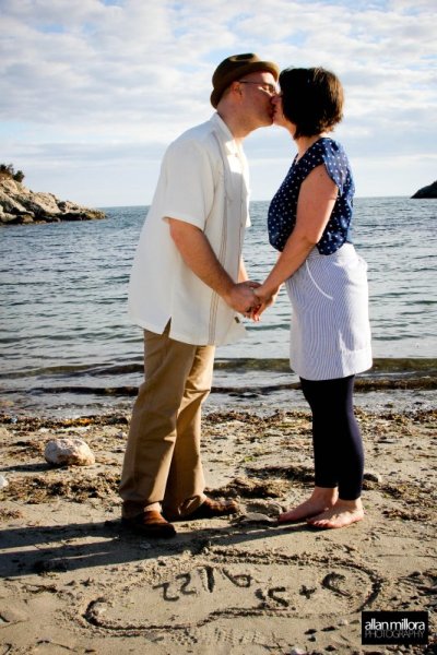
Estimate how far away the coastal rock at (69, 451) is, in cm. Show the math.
Opposite edges: (43, 454), (93, 453)
Actual size ≈ 33.9 cm
Size in the image = √((93 − 43)² + (454 − 453)²) = 50 px
Focal length ≈ 740 px
Distance = focal length × actual size ÷ size in the image = 740 × 33.9 ÷ 50 = 501.7 cm
